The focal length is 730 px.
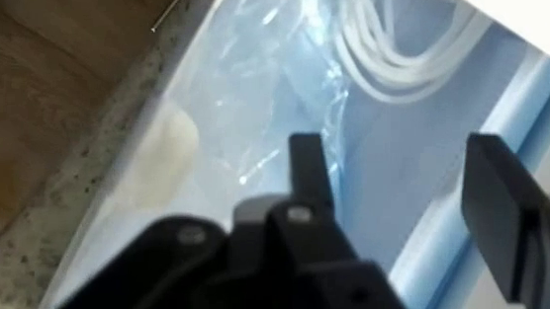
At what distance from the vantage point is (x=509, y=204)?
0.142m

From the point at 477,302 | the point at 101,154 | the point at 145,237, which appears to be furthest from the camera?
the point at 101,154

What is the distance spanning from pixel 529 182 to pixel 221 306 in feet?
0.215

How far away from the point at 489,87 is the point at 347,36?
4.1cm

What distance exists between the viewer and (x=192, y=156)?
0.557 ft

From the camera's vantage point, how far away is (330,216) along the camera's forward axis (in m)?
0.129

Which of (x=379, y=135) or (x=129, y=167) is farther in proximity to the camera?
(x=379, y=135)

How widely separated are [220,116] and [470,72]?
7.3cm

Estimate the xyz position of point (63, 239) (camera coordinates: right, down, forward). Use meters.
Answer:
(-0.079, 0.032, 0.273)

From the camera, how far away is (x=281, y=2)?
18.0cm

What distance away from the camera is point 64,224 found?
0.895ft

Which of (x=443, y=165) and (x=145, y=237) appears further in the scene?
(x=443, y=165)

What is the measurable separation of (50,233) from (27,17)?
83.6cm

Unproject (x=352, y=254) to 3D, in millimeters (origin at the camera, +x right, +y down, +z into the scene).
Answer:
(12, 16, 116)

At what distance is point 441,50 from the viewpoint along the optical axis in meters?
0.204

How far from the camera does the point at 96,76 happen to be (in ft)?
3.492

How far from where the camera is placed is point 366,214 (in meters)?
0.211

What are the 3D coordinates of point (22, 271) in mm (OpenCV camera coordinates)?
(-94, 44, 273)

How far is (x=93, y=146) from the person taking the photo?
0.272m

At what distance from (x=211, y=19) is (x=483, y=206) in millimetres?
75

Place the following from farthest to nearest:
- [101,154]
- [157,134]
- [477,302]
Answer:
[101,154]
[477,302]
[157,134]

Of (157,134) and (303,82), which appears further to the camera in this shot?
(303,82)

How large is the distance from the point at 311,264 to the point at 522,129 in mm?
108
